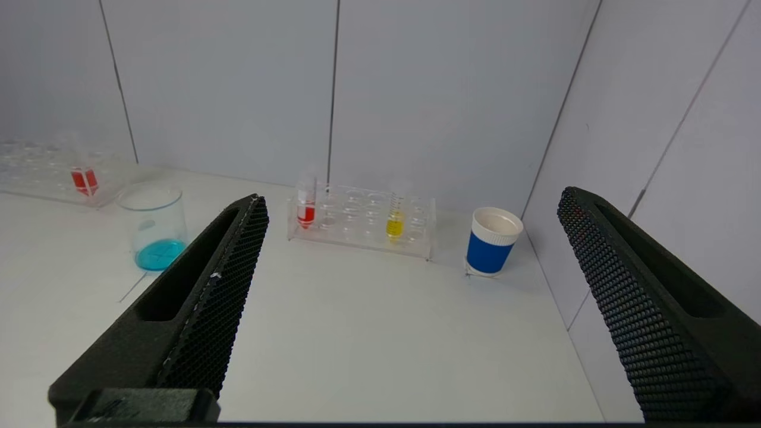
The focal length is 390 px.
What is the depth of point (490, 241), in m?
0.578
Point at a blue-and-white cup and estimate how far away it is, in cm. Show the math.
Location: (497, 224)
Edge pixels: (488, 276), (500, 209)
Size in pixels = √((500 − 488)² + (276 − 209)²) = 68 px
Real size ≈ 10.8 cm
Depth = focal length × real size / size in pixels = 390 × 10.8 / 68 = 61.9 cm
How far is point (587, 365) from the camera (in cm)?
48.5
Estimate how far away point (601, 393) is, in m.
0.447
